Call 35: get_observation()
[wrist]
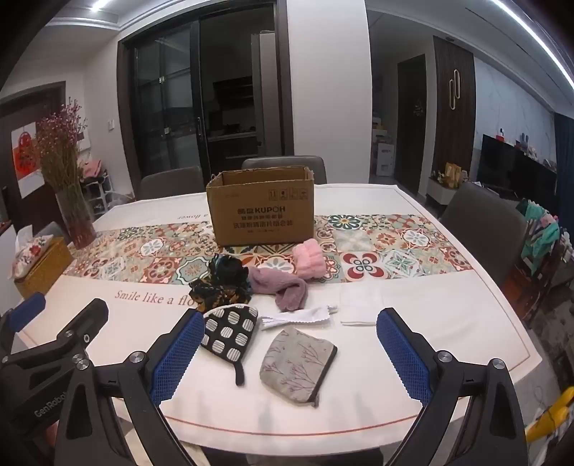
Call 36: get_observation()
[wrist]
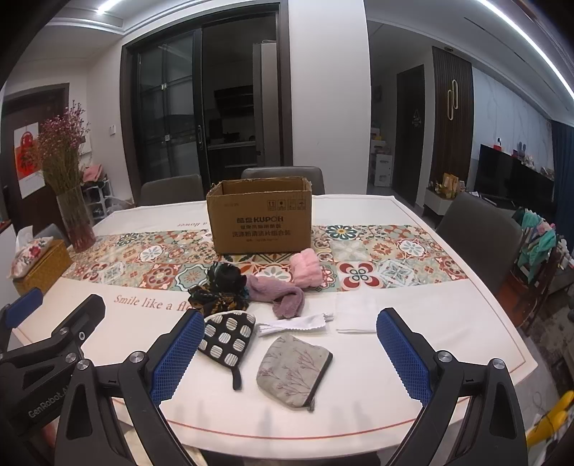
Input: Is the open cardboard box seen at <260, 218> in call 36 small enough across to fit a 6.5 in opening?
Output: no
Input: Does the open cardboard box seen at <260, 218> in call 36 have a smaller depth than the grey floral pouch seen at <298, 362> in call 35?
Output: no
